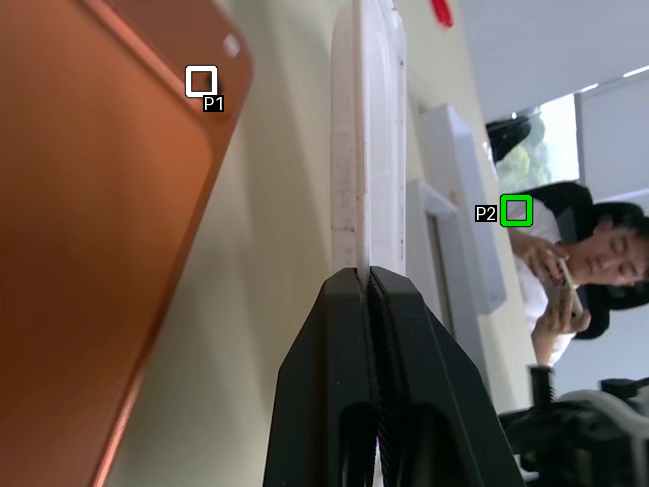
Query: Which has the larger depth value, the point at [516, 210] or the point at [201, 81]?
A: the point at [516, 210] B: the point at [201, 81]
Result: A
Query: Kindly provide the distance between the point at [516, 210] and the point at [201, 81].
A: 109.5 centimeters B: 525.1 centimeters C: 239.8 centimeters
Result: A
